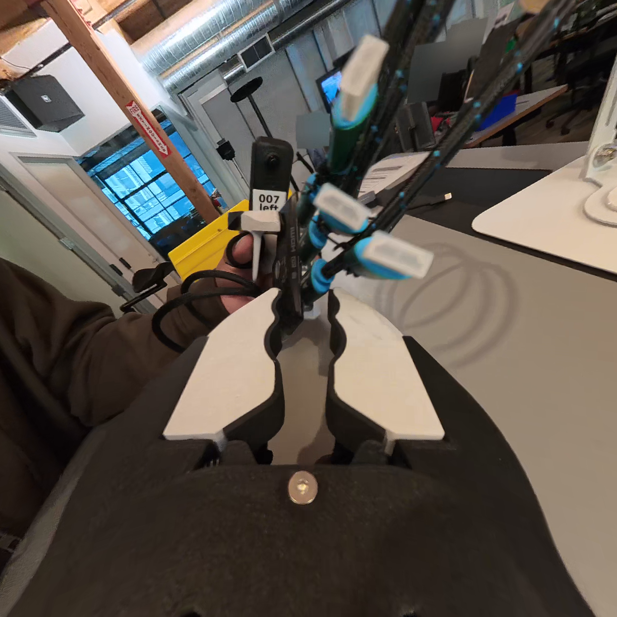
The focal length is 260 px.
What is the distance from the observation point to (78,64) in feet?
10.11

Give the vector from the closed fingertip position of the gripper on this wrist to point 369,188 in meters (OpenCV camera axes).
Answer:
(0.140, -0.266, 0.445)

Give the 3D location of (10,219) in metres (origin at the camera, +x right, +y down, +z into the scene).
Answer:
(-2.867, -0.852, 2.490)

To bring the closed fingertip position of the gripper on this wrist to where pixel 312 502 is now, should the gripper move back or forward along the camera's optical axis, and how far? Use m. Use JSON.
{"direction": "back", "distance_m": 0.096}

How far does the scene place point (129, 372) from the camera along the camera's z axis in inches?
13.04

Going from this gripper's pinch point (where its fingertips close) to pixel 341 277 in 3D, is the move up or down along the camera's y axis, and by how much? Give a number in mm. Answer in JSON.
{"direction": "up", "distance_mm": 34}

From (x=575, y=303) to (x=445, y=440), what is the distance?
7.39 inches

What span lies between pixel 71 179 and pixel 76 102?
986 millimetres

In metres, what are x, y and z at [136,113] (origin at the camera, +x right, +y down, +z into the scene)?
(-1.558, -1.765, 2.344)

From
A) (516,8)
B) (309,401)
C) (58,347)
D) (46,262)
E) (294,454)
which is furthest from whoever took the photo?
(516,8)

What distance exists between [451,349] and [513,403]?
0.05m

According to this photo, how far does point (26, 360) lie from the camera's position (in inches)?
11.89

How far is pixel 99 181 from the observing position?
13.177ft

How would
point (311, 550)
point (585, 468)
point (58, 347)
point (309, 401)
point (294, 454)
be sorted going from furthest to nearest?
point (58, 347) → point (309, 401) → point (294, 454) → point (585, 468) → point (311, 550)

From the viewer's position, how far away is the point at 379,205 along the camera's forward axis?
486mm

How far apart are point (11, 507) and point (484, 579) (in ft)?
1.42

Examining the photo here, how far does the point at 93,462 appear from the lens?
5.7 centimetres

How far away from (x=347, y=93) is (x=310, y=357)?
0.716ft

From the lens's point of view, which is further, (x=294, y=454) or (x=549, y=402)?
(x=294, y=454)

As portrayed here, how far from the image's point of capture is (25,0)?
2017 millimetres

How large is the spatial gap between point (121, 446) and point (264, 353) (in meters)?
0.04

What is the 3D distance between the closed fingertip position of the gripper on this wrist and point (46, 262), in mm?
3723

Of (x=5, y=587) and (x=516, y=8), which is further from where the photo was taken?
(x=516, y=8)

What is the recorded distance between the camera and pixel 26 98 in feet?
9.41

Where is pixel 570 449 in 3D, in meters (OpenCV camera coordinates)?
(0.125, 0.067, 0.123)

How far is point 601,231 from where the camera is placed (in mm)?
201

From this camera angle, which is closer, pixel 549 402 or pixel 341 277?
pixel 549 402
